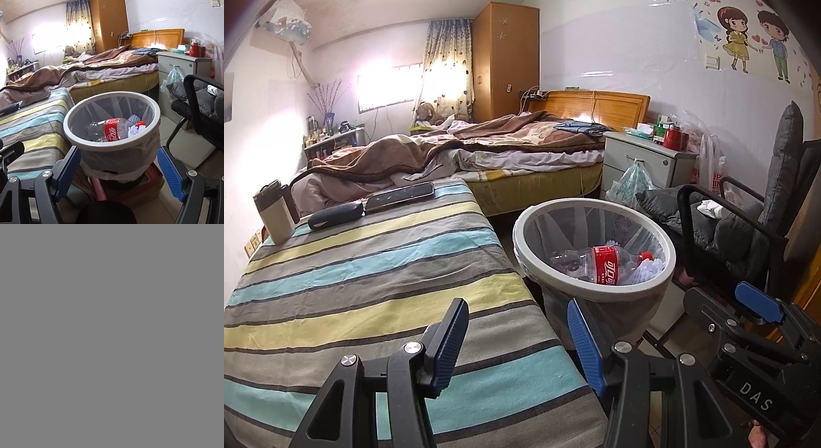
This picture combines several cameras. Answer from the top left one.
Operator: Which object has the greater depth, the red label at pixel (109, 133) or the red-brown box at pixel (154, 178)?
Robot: the red-brown box
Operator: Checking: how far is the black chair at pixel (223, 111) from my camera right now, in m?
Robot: 0.295 metres
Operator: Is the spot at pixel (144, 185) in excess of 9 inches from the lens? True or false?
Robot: true
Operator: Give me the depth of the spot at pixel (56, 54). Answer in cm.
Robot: 256.5 centimetres
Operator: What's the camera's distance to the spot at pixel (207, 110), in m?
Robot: 0.371 metres
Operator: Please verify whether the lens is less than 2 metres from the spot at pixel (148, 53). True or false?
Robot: true
